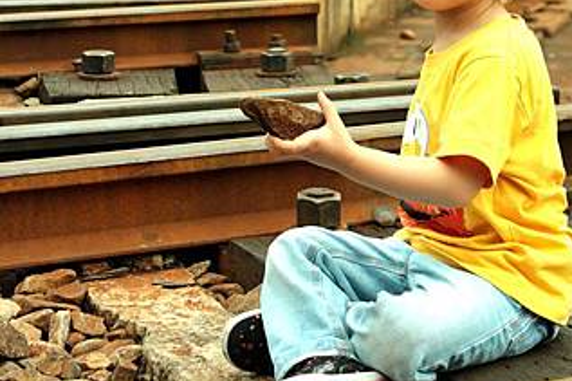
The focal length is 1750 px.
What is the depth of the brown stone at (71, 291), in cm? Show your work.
Edges: (53, 294), (86, 294)
Actual size: about 7.5 cm
Apparent size = 86 - 53 = 33 px
Depth = focal length * actual size / apparent size = 1750 * 7.5 / 33 = 397.7 cm
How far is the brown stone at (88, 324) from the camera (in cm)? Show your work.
Edges: (71, 321), (106, 328)
Actual size: about 7.7 cm
Apparent size = sqrt((106 - 71)^2 + (328 - 321)^2) = 36 px
Depth = focal length * actual size / apparent size = 1750 * 7.7 / 36 = 374.3 cm
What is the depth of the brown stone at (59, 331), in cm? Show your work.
Edges: (61, 310), (58, 347)
Actual size: about 7.9 cm
Apparent size = sqrt((61 - 58)^2 + (347 - 310)^2) = 37 px
Depth = focal length * actual size / apparent size = 1750 * 7.9 / 37 = 373.6 cm
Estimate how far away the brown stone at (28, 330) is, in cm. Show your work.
Edges: (12, 319), (37, 345)
Actual size: about 7.5 cm
Apparent size = sqrt((37 - 12)^2 + (345 - 319)^2) = 36 px
Depth = focal length * actual size / apparent size = 1750 * 7.5 / 36 = 364.6 cm
